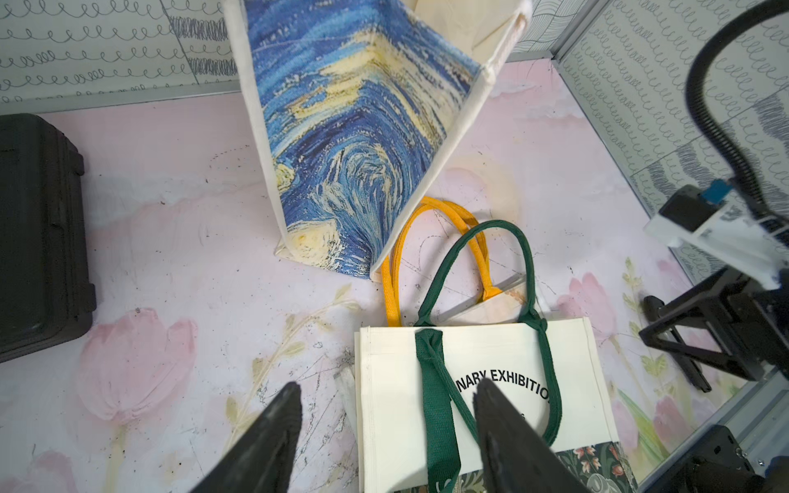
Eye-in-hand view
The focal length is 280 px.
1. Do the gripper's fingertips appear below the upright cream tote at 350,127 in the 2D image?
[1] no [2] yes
[2] yes
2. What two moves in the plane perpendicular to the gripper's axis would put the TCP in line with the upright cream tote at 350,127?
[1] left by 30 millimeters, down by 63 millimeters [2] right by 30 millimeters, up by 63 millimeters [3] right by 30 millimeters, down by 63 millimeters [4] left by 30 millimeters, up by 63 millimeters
[4] left by 30 millimeters, up by 63 millimeters
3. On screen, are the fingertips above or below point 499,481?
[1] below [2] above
[2] above
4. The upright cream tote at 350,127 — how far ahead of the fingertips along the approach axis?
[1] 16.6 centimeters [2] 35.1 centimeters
[1] 16.6 centimeters
